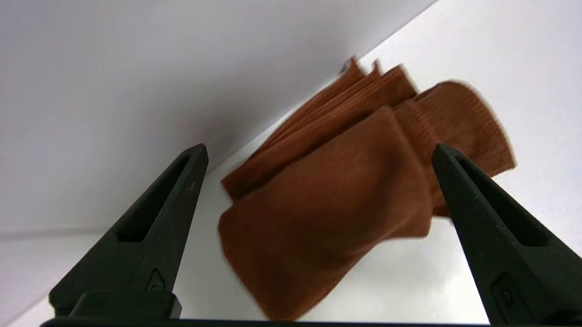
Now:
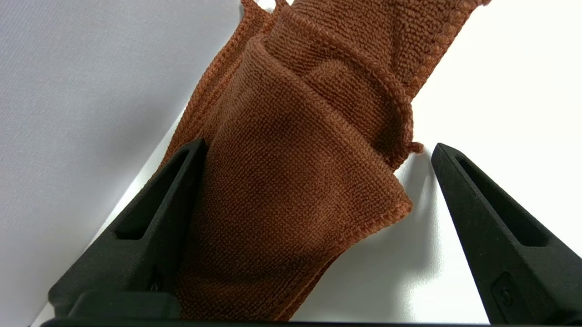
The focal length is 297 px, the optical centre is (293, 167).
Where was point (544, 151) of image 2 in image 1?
hidden
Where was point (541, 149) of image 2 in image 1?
hidden
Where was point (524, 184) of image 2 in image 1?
hidden
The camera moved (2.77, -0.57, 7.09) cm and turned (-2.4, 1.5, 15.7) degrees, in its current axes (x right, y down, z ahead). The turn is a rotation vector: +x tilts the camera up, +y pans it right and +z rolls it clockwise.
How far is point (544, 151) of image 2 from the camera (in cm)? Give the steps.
Same point in image 1: hidden, so can't triangulate
Depth by eye: about 14.0 cm
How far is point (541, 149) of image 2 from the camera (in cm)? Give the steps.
Same point in image 1: hidden, so can't triangulate
Depth by eye: about 14.0 cm
